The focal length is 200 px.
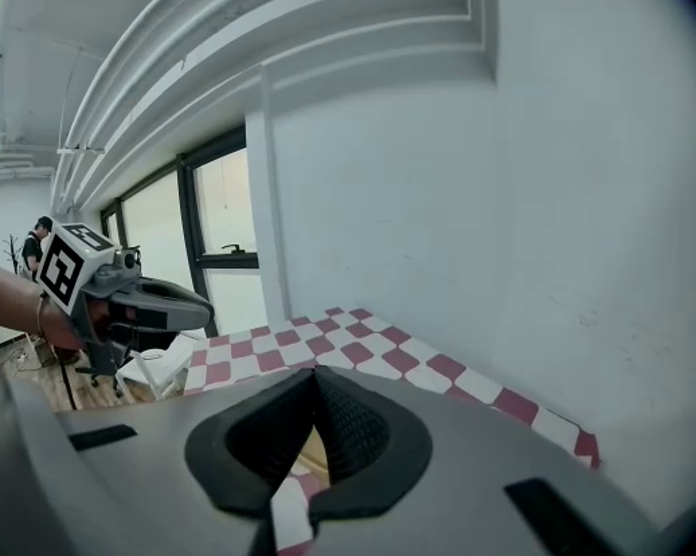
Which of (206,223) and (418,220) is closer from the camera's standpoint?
(418,220)

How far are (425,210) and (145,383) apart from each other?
1.466 m

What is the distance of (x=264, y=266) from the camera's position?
88.5cm

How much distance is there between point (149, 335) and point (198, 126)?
54.30 inches

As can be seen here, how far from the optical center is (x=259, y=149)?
2.385ft

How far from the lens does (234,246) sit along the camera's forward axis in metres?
1.273

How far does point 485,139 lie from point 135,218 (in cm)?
305.1

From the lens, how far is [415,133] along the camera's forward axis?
2.076ft

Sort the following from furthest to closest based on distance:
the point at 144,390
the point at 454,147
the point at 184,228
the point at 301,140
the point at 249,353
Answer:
the point at 184,228 > the point at 144,390 > the point at 301,140 > the point at 454,147 > the point at 249,353

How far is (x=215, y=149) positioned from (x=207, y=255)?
786 mm

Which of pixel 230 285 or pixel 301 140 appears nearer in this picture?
pixel 301 140

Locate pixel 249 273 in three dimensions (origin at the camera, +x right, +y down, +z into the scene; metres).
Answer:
(-0.670, -0.027, 1.283)

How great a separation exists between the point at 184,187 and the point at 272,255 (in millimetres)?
1119

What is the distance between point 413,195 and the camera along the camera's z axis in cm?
70.1

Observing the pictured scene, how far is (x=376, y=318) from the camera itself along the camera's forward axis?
70.8cm

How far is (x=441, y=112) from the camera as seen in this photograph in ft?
1.926

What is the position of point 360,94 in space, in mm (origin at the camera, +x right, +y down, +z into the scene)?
(73, -705, 623)

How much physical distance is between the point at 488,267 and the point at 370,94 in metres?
0.791

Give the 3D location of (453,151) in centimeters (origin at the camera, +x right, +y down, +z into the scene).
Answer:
(38.8, -44.0, 62.1)

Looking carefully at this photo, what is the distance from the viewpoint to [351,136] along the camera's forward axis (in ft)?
2.238

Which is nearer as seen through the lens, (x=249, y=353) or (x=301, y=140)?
(x=249, y=353)

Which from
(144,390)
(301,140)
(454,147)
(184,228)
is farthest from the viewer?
(184,228)

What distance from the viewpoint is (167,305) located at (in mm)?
139
